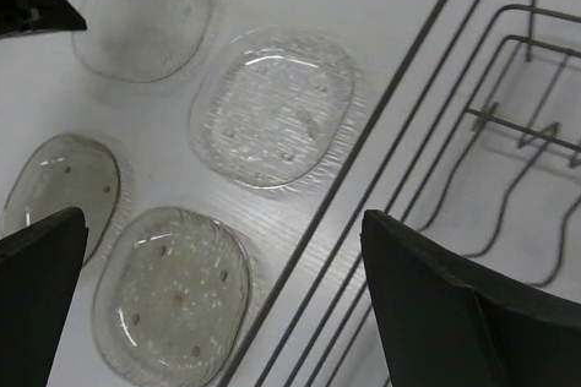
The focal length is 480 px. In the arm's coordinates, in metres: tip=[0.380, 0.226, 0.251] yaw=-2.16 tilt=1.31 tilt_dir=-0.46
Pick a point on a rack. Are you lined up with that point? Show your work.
Rack: pixel (448, 121)
Spot straight below the gripper: (367, 301)
Offset right in the picture ≈ 0.071 m
Offset up in the picture ≈ 0.124 m
Picture right, in the arm's axes = (cos(yaw), sin(yaw)) = (cos(-2.16), sin(-2.16)) = (-0.556, -0.831)
Picture up, in the arm's axes = (-sin(yaw), cos(yaw)) = (0.831, -0.556)
Move = offset right × picture right + offset up × picture up = 0.071 × (-0.556, -0.831) + 0.124 × (0.831, -0.556) = (0.064, -0.128) m
Goal = tip + move = (0.380, 0.226) + (0.064, -0.128) = (0.444, 0.098) m
Distance to move = √(0.064² + (-0.128)²) = 0.143 m
Lined up (within 0.02 m)? 0.143 ≥ 0.02, so no
